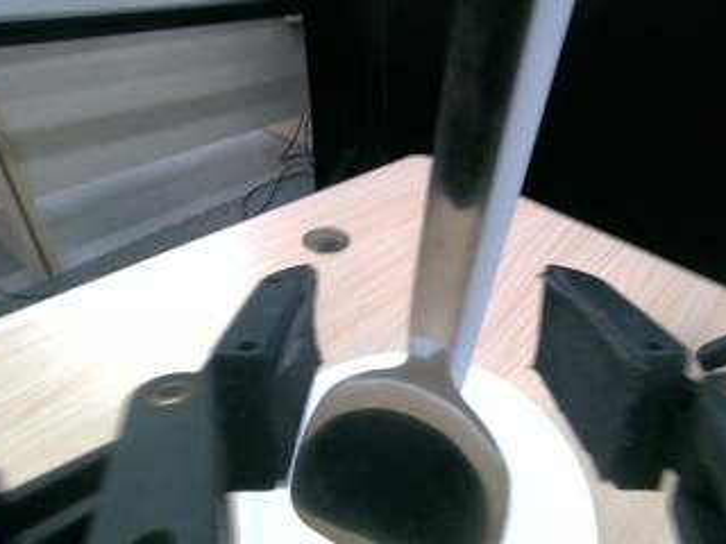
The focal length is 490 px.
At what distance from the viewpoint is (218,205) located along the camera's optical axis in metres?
1.916

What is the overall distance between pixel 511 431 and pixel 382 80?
1218 mm

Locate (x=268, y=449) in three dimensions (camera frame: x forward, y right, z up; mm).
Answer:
(77, -15, -28)

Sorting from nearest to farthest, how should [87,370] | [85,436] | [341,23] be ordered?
[85,436] → [87,370] → [341,23]

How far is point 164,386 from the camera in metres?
0.070

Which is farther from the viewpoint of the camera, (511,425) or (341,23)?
(341,23)

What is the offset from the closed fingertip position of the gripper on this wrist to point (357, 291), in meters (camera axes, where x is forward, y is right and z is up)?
(0.342, -0.019, -0.010)

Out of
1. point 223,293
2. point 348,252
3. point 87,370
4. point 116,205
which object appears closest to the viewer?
point 87,370

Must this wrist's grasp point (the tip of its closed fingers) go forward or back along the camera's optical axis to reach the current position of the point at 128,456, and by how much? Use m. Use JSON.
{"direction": "back", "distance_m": 0.056}

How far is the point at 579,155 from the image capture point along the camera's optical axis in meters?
0.967

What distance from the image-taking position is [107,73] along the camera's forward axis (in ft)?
4.469

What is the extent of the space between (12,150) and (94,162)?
208 millimetres

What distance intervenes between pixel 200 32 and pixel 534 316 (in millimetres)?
1478

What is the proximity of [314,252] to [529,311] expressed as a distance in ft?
0.707

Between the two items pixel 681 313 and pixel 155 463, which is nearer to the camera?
pixel 155 463

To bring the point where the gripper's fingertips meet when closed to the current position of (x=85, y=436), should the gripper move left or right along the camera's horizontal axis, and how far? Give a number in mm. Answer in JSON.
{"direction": "left", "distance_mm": 194}

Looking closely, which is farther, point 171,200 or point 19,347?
point 171,200

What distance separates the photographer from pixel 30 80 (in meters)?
1.226

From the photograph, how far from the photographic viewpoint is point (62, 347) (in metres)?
0.381

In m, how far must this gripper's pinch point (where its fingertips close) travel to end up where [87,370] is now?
0.338

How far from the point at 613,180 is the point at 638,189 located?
49mm

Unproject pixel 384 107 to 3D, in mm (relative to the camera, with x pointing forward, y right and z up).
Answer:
(1401, 63, 469)

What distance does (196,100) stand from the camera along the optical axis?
63.51 inches

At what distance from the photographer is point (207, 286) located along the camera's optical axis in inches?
17.62

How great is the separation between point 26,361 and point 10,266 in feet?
4.429

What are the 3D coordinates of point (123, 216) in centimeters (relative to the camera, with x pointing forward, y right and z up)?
(166.7, -79.6, 18.6)

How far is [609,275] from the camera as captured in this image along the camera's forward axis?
1.625 ft
